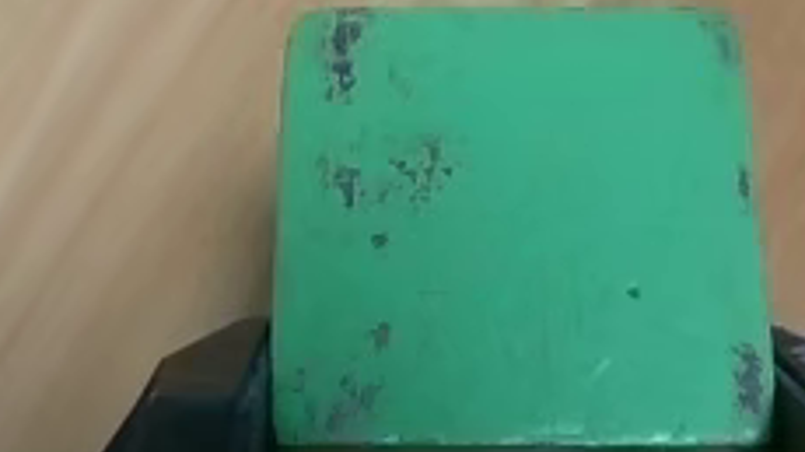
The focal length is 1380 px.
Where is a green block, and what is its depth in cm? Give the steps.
Position in the image: (523, 268)
Edges: (278, 282), (761, 282)
Size in pixels = 761 - 278 = 483 px
True size: about 3.7 cm
Distance = focal length * true size / size in pixels = 1380 * 3.7 / 483 = 10.6 cm
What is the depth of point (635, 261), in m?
0.105
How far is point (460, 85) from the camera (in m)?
0.109
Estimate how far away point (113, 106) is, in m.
0.165
